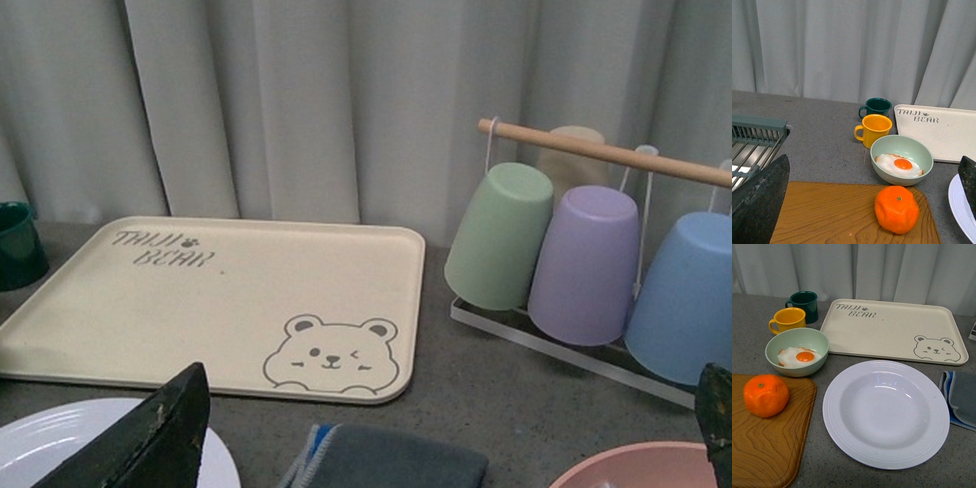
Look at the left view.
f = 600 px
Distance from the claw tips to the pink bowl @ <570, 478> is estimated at 0.231m.
